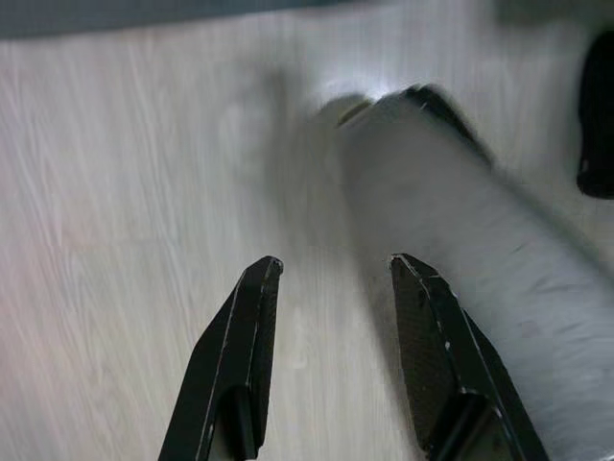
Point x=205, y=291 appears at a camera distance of 24.9 in.
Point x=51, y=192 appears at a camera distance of 24.2 in.
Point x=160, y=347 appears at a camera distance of 26.5 in.
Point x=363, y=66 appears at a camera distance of 20.4 in.
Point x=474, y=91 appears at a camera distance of 20.2 in.
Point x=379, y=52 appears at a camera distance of 20.1 in.
